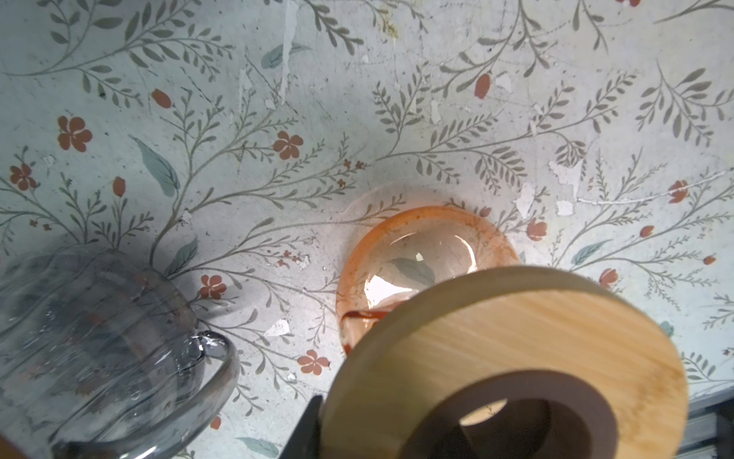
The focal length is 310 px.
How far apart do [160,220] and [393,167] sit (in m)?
0.128

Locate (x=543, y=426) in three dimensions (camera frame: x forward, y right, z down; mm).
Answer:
(89, 53, 55)

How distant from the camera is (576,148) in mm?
162

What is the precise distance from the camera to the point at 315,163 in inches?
6.40

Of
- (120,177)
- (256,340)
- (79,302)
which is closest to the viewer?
(79,302)

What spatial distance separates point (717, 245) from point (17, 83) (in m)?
0.383

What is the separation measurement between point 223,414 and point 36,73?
199 millimetres

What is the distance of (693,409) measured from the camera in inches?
8.14

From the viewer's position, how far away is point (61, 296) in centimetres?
13.3

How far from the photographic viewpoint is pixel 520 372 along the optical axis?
67 mm

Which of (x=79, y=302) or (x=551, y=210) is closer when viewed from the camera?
(x=79, y=302)

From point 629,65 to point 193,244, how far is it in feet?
0.802

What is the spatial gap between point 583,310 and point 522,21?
0.140 metres

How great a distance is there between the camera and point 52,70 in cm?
15.1

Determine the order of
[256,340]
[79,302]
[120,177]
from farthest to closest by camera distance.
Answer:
[256,340] > [120,177] > [79,302]

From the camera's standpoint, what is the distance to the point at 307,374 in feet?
0.640

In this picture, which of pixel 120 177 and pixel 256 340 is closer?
pixel 120 177

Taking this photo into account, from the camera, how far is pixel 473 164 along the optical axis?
164 mm

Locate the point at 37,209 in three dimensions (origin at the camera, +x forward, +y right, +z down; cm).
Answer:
(16.7, -17.3, -1.0)

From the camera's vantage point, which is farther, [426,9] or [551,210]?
[551,210]

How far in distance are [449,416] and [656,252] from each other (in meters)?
0.190

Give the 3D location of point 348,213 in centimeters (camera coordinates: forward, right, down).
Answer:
(16.9, -1.0, -0.8)

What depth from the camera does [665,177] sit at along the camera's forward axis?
166 millimetres
